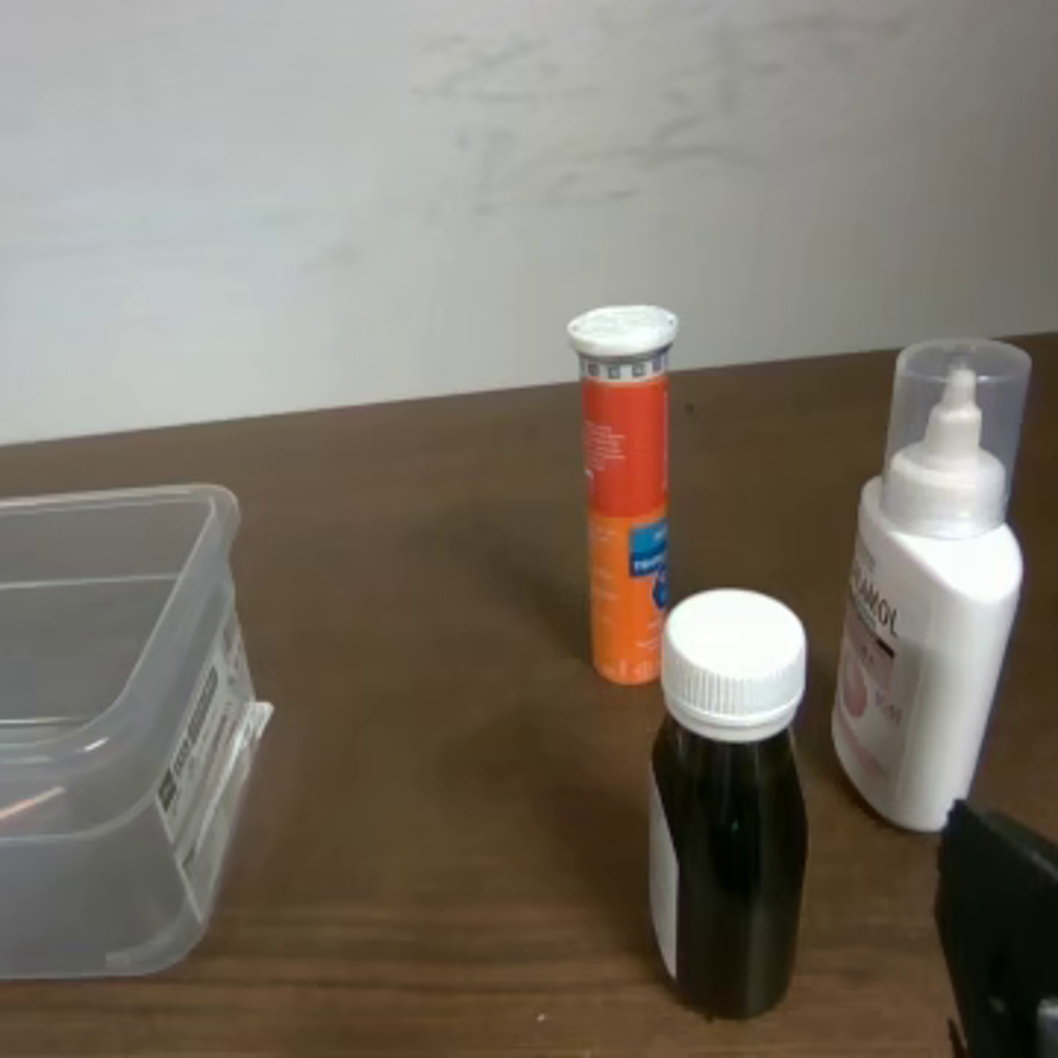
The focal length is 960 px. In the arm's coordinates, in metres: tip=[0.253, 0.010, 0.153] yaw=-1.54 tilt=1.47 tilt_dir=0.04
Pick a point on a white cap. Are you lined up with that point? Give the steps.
White cap: at (736, 650)
Spot straight below the gripper: below the picture
Offset right in the picture ≈ 0.063 m
Offset up in the picture ≈ 0.097 m
Picture right, in the arm's axes = (cos(yaw), sin(yaw)) = (cos(-1.54), sin(-1.54)) = (0.031, -1.000)
Picture up, in the arm's axes = (-sin(yaw), cos(yaw)) = (1.000, 0.031)
Move = offset right × picture right + offset up × picture up = 0.063 × (0.031, -1.000) + 0.097 × (1.000, 0.031) = (0.099, -0.060) m
New position = tip + move = (0.253, 0.010) + (0.099, -0.060) = (0.352, -0.050) m
Length of the move = √(0.099² + (-0.060)²) = 0.116 m
Lined up (within 0.02 m)? 0.116 ≥ 0.02, so no
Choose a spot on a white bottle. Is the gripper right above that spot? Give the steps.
White bottle: at (936, 574)
Spot straight below the gripper: below the picture
Offset right in the picture ≈ 0.125 m
Offset up in the picture ≈ 0.138 m
Picture right, in the arm's axes = (cos(yaw), sin(yaw)) = (cos(-1.54), sin(-1.54)) = (0.031, -1.000)
Picture up, in the arm's axes = (-sin(yaw), cos(yaw)) = (1.000, 0.031)
Move = offset right × picture right + offset up × picture up = 0.125 × (0.031, -1.000) + 0.138 × (1.000, 0.031) = (0.142, -0.121) m
New position = tip + move = (0.253, 0.010) + (0.142, -0.121) = (0.395, -0.111) m
Length of the move = √(0.142² + (-0.121)²) = 0.187 m
Lined up (within 0.02 m)? 0.187 ≥ 0.02, so no
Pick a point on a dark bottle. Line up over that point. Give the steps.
Dark bottle: at (727, 792)
Spot straight below the gripper: below the picture
Offset right in the picture ≈ 0.060 m
Offset up in the picture ≈ 0.088 m
Picture right, in the arm's axes = (cos(yaw), sin(yaw)) = (cos(-1.54), sin(-1.54)) = (0.031, -1.000)
Picture up, in the arm's axes = (-sin(yaw), cos(yaw)) = (1.000, 0.031)
Move = offset right × picture right + offset up × picture up = 0.060 × (0.031, -1.000) + 0.088 × (1.000, 0.031) = (0.090, -0.057) m
New position = tip + move = (0.253, 0.010) + (0.090, -0.057) = (0.343, -0.047) m
Length of the move = √(0.090² + (-0.057)²) = 0.107 m
Lined up already (within 0.02 m)? 0.107 ≥ 0.02, so no
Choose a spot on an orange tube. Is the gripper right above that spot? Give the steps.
Orange tube: at (618, 336)
Spot straight below the gripper: below the picture
Offset right in the picture ≈ 0.062 m
Offset up in the picture ≈ 0.220 m
Picture right, in the arm's axes = (cos(yaw), sin(yaw)) = (cos(-1.54), sin(-1.54)) = (0.031, -1.000)
Picture up, in the arm's axes = (-sin(yaw), cos(yaw)) = (1.000, 0.031)
Move = offset right × picture right + offset up × picture up = 0.062 × (0.031, -1.000) + 0.220 × (1.000, 0.031) = (0.222, -0.055) m
New position = tip + move = (0.253, 0.010) + (0.222, -0.055) = (0.475, -0.045) m
Length of the move = √(0.222² + (-0.055)²) = 0.229 m
Lined up (within 0.02 m)? 0.229 ≥ 0.02, so no
